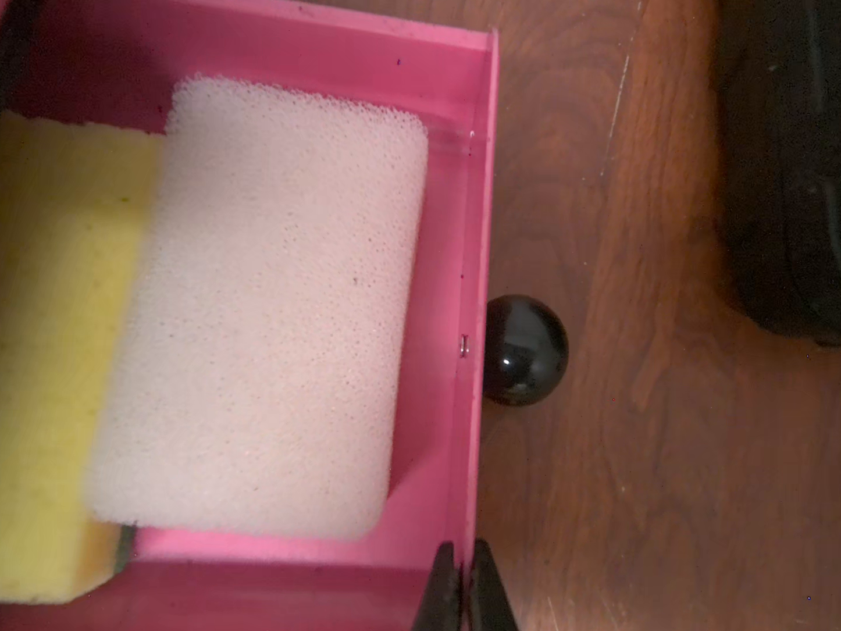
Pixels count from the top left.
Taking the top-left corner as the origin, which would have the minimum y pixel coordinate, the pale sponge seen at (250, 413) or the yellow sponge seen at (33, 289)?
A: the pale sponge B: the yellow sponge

B

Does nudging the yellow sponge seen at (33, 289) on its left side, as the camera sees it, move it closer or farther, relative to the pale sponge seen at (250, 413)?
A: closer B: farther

A

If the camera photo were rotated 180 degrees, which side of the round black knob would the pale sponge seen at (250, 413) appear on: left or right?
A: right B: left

A

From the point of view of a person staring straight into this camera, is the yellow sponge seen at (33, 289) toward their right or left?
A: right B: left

A

